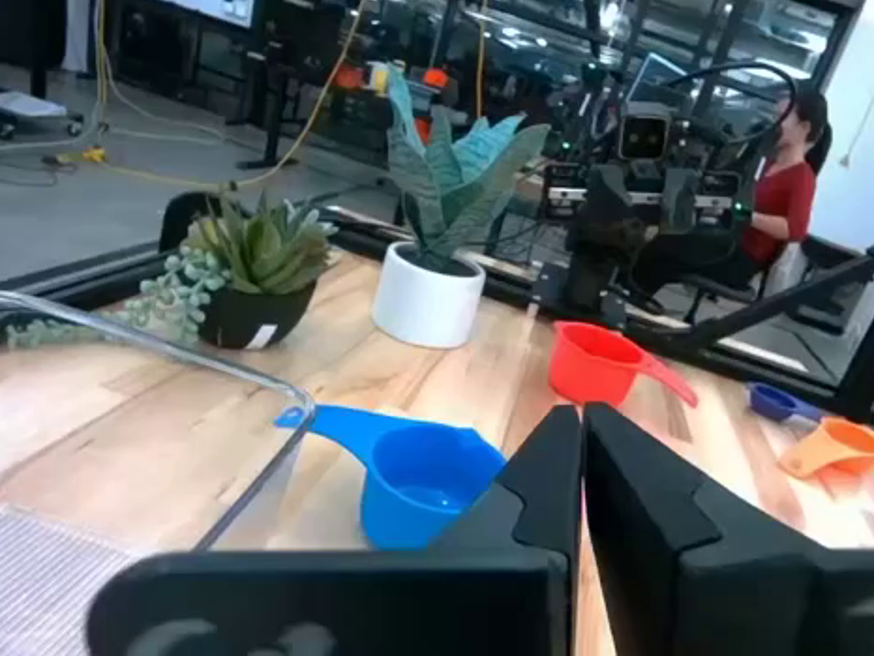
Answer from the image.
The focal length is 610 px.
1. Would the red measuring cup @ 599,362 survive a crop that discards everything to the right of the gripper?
no
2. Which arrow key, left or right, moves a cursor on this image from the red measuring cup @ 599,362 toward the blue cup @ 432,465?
left
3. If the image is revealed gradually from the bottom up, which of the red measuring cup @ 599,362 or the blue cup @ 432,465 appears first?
the blue cup
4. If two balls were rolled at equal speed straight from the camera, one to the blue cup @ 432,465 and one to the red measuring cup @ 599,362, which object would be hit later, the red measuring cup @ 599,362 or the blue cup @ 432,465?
the red measuring cup
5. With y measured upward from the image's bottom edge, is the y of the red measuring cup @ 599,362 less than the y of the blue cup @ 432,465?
no
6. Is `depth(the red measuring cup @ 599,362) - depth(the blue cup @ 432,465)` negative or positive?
positive
